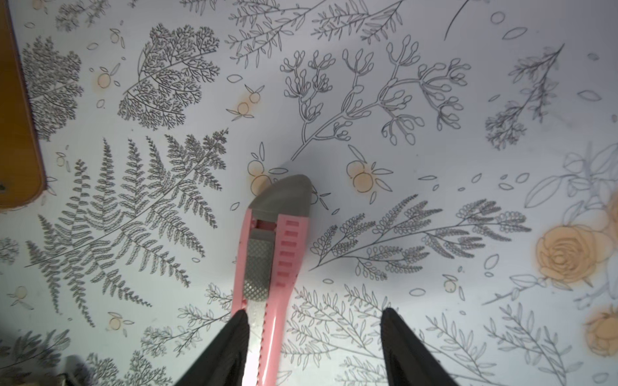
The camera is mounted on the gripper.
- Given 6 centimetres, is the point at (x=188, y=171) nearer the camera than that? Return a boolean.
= False
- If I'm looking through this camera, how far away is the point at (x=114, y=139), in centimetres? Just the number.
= 14.3
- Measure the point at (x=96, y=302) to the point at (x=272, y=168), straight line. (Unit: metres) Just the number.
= 0.142
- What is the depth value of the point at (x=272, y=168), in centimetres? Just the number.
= 12.8
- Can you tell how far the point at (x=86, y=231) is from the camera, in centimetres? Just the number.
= 14.6
